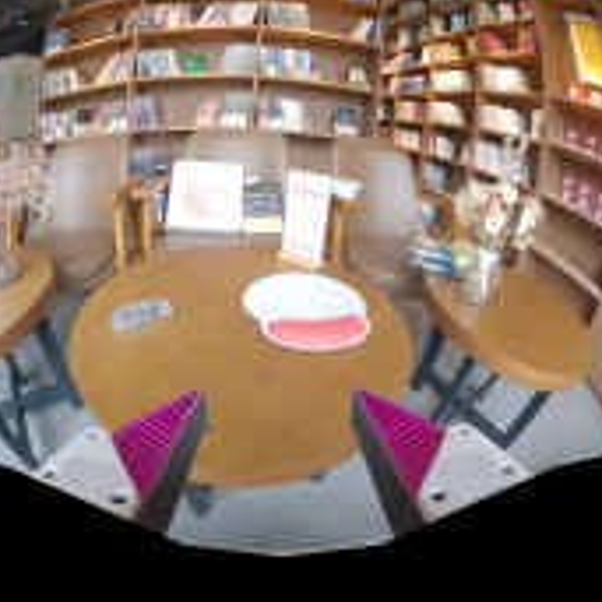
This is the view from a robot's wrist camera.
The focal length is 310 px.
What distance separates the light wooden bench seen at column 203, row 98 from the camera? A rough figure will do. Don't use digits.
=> Not in view.
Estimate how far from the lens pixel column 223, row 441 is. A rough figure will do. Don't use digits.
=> Thirty-two centimetres.
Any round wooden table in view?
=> Yes.
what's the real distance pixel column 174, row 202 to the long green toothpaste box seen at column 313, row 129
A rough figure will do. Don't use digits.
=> Long green toothpaste box not found.
